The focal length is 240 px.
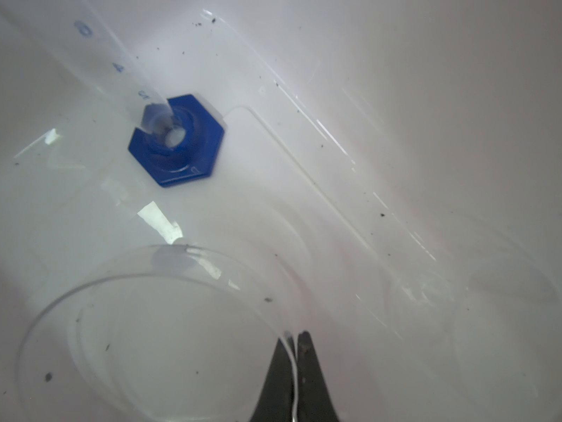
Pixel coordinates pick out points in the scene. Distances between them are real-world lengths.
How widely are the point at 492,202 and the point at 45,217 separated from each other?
22.4cm

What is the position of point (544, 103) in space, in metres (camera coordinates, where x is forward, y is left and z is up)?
(0.132, -0.156, 0.059)

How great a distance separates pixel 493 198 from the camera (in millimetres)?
124

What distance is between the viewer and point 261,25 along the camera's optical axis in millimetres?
123

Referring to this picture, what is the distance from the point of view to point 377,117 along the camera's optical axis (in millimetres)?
123

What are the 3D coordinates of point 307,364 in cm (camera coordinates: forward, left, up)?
(7.4, -0.8, -4.5)

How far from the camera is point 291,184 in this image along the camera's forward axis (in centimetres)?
12.1

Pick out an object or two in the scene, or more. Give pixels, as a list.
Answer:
- small blue-based clear cylinder (177, 141)
- clear round dish (146, 339)

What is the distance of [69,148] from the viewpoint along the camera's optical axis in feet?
0.38

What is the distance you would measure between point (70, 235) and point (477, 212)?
0.670ft

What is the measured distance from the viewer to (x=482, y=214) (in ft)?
0.41

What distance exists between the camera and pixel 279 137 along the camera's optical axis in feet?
0.40

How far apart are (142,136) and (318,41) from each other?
10.0 centimetres

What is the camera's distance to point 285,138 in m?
0.12

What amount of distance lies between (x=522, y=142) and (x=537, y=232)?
0.159 feet
